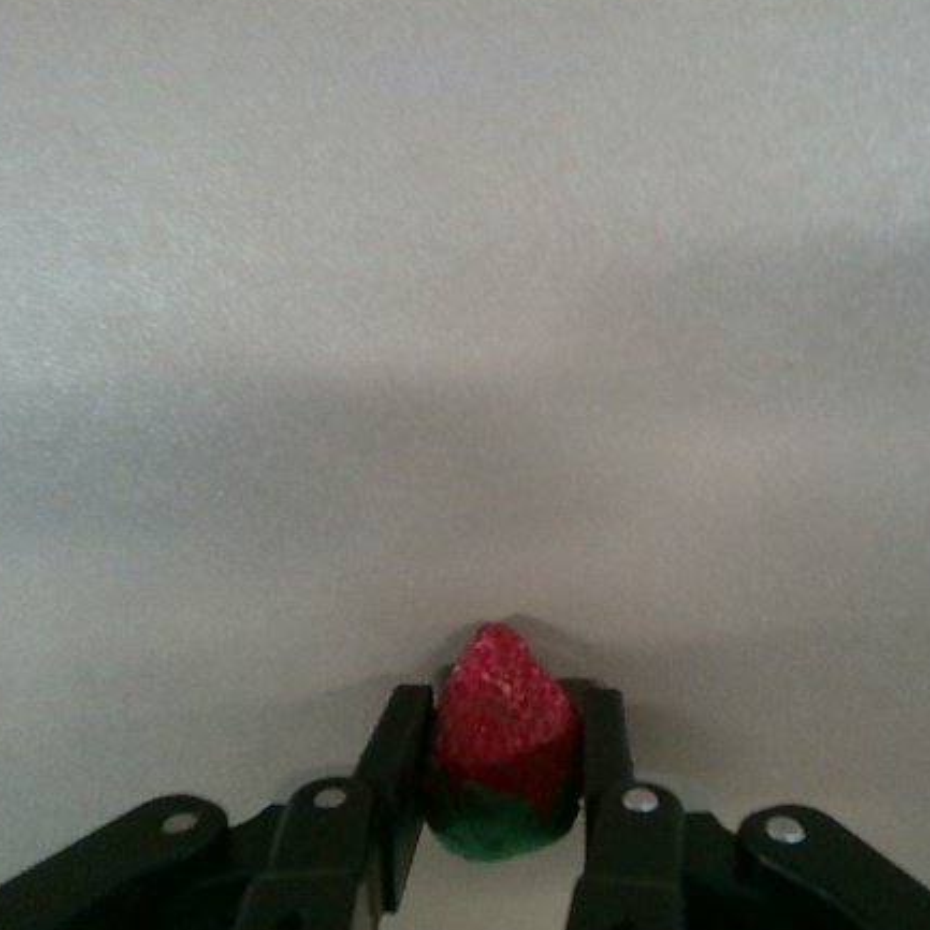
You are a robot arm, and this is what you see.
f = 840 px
How long is the strawberry, measured along its longest visible side? No need to be exact.
4cm

i need the depth for the strawberry
No need to be exact.
14cm

